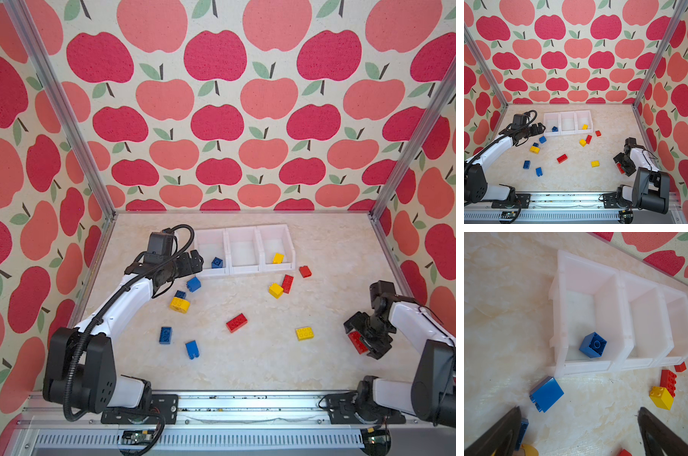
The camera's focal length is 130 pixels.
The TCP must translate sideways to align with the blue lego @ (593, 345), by 2.9 centimetres right.
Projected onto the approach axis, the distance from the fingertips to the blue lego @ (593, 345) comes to 14.2 centimetres.
